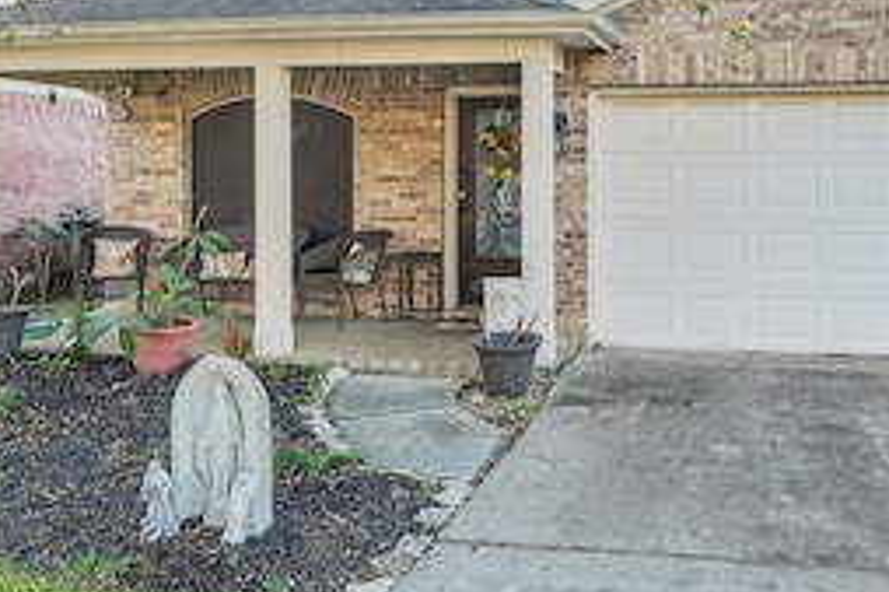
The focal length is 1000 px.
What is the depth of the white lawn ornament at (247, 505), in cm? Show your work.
Edge pixels: (247, 465), (238, 545)
Real span ≈ 35.4 cm
Span in pixels = √((247 − 238)² + (545 − 465)²) = 81 px
Depth = focal length × real span ÷ span in pixels = 1000 × 35.4 ÷ 81 = 437.0 cm
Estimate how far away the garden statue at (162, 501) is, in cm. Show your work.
Edge pixels: (159, 460), (157, 542)
Real span ≈ 36.3 cm
Span in pixels = √((159 − 157)² + (542 − 460)²) = 82 px
Depth = focal length × real span ÷ span in pixels = 1000 × 36.3 ÷ 82 = 442.7 cm
